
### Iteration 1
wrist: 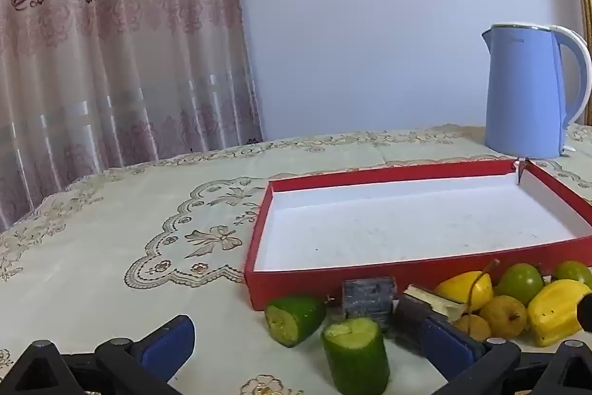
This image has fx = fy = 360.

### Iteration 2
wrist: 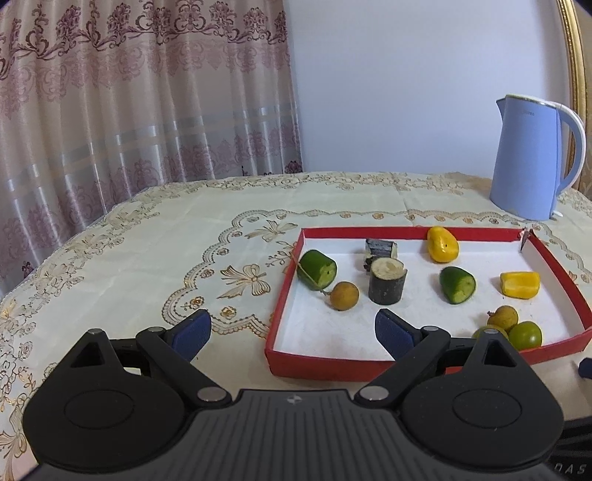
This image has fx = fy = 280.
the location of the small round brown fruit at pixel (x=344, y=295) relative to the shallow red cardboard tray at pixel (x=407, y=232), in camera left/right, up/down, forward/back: 0.092 m left, 0.061 m down and 0.074 m back
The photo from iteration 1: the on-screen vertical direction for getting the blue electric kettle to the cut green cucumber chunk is down
